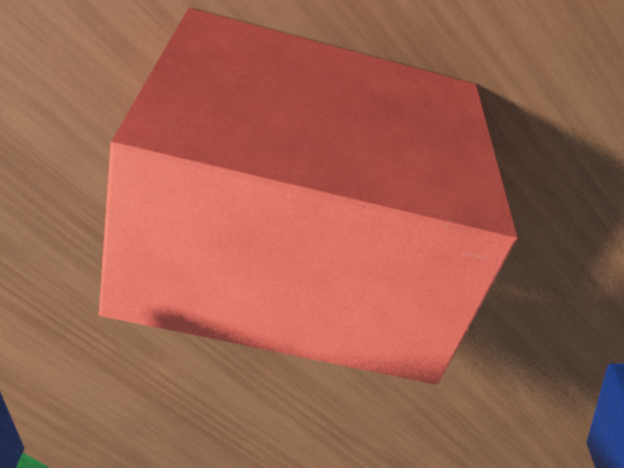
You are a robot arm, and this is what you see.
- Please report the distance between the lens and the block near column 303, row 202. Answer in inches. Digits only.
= 5.5
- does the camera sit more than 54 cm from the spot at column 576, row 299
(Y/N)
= N
